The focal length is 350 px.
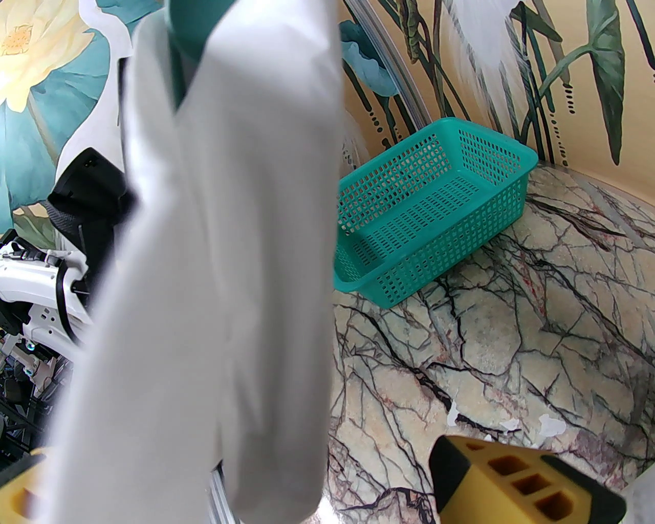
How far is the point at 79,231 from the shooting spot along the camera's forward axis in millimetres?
204

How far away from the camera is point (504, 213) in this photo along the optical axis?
1.367 feet

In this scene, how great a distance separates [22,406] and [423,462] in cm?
354.6

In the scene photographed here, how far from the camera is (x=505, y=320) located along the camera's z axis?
1.187ft

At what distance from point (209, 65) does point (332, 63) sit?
0.026 metres

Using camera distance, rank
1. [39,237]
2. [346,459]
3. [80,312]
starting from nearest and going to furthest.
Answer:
[80,312] < [346,459] < [39,237]

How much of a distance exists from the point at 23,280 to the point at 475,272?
1.824 ft

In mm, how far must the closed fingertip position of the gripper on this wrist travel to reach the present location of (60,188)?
208

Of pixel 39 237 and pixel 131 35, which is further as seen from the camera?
pixel 39 237

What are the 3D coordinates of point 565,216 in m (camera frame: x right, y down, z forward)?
(0.407, -0.074, 0.388)

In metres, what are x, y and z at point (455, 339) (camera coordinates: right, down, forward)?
(0.199, 0.093, 0.389)

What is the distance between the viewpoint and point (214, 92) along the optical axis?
0.064 metres

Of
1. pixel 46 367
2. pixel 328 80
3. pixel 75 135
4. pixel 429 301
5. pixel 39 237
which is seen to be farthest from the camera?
pixel 46 367

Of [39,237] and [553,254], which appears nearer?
[553,254]

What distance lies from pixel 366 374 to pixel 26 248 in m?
0.444

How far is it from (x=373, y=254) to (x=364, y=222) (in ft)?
0.268

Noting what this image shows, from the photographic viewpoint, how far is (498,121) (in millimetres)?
549

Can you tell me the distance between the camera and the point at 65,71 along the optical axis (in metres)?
0.460

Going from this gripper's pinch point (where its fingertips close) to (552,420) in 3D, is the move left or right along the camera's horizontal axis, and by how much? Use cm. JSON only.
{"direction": "right", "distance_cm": 26.4}

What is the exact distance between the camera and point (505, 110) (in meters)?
0.512

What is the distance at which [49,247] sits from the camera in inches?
23.29

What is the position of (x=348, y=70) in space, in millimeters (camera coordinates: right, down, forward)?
(118, -435, 673)

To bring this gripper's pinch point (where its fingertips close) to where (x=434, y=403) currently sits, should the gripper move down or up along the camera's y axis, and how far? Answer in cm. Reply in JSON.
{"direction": "down", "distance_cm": 11.0}

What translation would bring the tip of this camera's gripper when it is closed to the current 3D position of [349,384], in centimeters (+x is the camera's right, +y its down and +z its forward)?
(6.9, 11.0, 34.5)

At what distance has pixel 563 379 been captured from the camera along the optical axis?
10.47 inches

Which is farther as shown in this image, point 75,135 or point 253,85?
point 75,135

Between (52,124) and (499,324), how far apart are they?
0.819m
